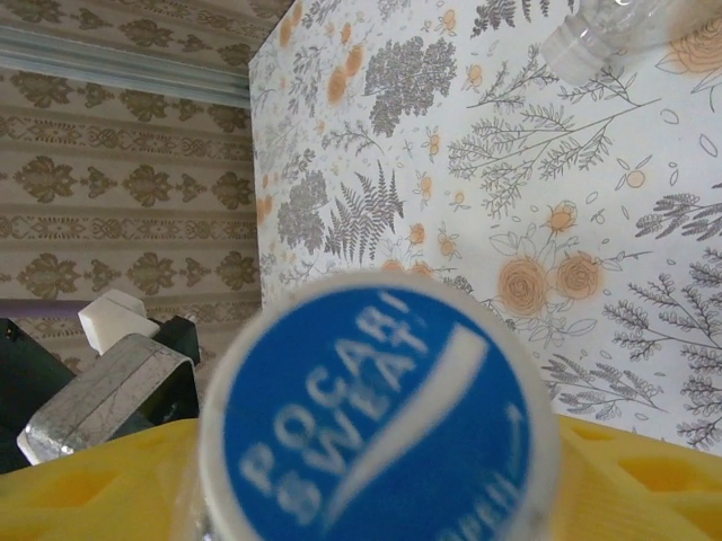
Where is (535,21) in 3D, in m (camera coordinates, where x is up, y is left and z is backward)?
(0.164, -0.113, -0.287)

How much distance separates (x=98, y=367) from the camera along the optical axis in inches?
5.21

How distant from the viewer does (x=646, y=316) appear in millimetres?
238

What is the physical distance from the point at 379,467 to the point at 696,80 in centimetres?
25.5

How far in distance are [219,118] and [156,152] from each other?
12.8cm

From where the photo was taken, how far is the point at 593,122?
25.8cm

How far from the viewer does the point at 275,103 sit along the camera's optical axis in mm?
645

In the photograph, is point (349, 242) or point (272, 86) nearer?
point (349, 242)

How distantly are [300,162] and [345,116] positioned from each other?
119mm

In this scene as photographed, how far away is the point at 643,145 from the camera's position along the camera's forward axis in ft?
0.776

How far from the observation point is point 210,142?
763mm

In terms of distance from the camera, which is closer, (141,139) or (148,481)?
(148,481)

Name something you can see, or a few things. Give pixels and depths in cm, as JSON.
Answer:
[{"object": "blue cap", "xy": [378, 411], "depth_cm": 6.4}]

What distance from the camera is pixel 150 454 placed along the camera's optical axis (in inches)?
2.91

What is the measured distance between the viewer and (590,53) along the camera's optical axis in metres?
0.223

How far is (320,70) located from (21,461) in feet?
1.587

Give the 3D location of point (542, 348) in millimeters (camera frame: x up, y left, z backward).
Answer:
(-53, -119, -293)

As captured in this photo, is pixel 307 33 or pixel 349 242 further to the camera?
pixel 307 33
